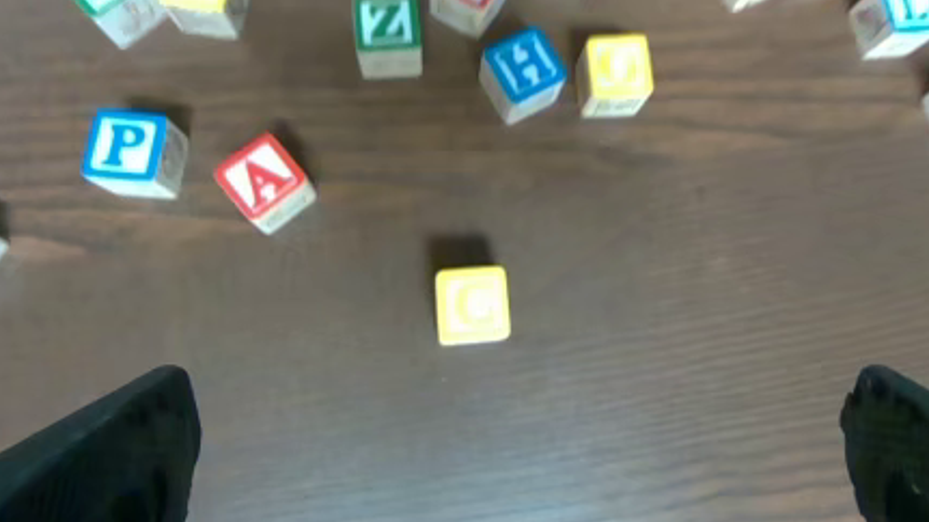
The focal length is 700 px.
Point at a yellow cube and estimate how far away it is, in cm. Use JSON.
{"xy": [470, 287], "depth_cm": 29.5}
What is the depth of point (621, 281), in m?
0.334
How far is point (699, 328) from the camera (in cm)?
33.2
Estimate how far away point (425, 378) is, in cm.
31.2
